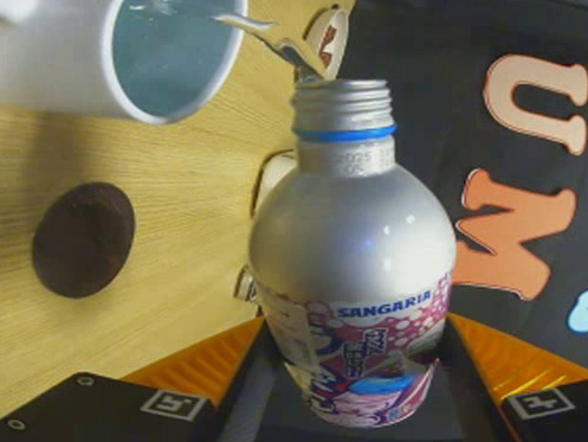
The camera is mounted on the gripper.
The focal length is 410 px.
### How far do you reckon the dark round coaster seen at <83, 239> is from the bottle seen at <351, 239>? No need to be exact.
25 cm.

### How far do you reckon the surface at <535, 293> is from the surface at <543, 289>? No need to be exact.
2 cm.

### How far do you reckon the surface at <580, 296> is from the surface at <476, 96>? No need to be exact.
67 cm.

